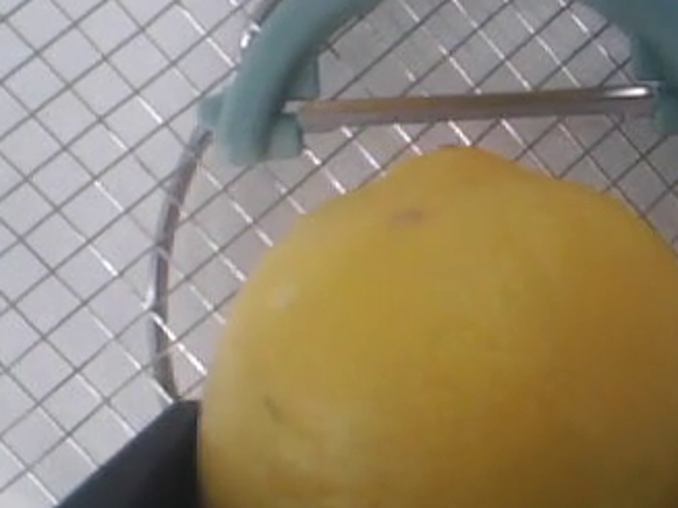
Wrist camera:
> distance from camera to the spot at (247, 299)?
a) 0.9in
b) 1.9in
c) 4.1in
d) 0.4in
c
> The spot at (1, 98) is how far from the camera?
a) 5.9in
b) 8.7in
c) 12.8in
a
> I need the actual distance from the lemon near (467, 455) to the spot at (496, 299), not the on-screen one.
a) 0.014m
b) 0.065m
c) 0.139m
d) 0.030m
a
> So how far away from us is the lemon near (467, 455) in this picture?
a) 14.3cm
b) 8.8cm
b
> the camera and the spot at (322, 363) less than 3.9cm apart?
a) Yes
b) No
b
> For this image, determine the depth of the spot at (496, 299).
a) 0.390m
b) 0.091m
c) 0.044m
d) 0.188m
b
